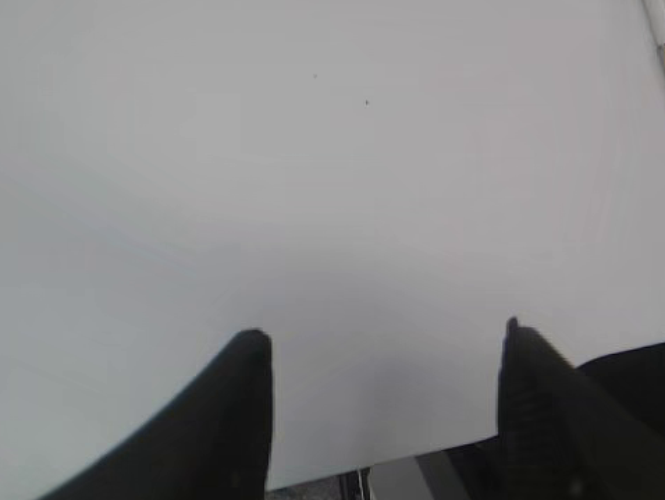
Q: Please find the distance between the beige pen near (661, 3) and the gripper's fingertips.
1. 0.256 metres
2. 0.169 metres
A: 1.
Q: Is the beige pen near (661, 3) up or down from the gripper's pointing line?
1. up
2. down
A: 1.
